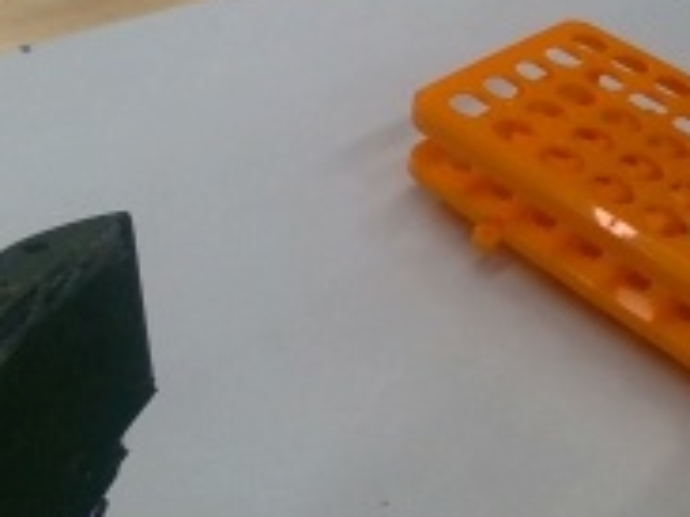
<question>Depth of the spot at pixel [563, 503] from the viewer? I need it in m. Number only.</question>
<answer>0.252</answer>
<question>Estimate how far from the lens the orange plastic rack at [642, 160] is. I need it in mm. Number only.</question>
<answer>306</answer>
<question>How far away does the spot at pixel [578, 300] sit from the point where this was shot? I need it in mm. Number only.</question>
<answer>313</answer>
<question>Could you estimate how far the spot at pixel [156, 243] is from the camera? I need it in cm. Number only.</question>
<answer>32.2</answer>
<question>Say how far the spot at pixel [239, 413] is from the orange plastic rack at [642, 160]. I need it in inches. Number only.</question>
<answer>6.9</answer>
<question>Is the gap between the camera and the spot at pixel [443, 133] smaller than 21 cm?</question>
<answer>No.</answer>
